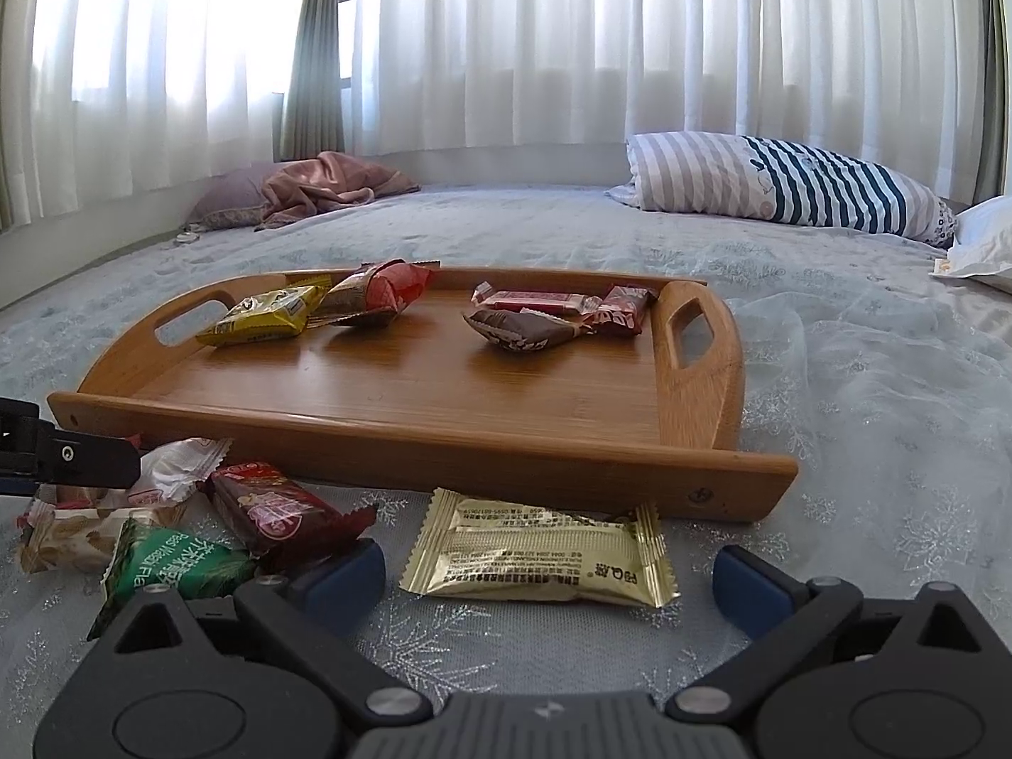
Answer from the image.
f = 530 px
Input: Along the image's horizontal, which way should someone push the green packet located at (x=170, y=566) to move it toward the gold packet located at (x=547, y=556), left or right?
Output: right
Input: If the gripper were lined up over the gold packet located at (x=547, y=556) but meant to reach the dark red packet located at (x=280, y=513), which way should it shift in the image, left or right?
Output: left
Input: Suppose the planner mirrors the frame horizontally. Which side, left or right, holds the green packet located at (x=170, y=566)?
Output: right
